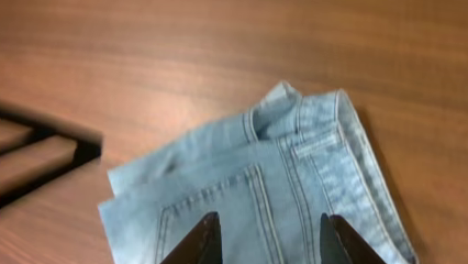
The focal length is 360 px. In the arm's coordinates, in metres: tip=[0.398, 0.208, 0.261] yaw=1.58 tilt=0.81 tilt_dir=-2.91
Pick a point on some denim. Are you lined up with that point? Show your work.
Denim: pixel (274, 166)
Spot straight below the gripper: (342, 231)
Error right in the picture ≈ -0.058 m
Error up in the picture ≈ 0.058 m
Picture right, in the arm's axes = (cos(yaw), sin(yaw)) = (cos(1.58), sin(1.58)) = (-0.009, 1.000)
Picture up, in the arm's axes = (-sin(yaw), cos(yaw)) = (-1.000, -0.009)
Move = error right × picture right + error up × picture up = -0.058 × (-0.009, 1.000) + 0.058 × (-1.000, -0.009) = (-0.057, -0.059) m
Goal = tip + move = (0.398, 0.208) + (-0.057, -0.059) = (0.341, 0.149) m
Distance to move = √((-0.057)² + (-0.059)²) = 0.082 m
Lined up (within 0.02 m)? 0.082 ≥ 0.02, so no
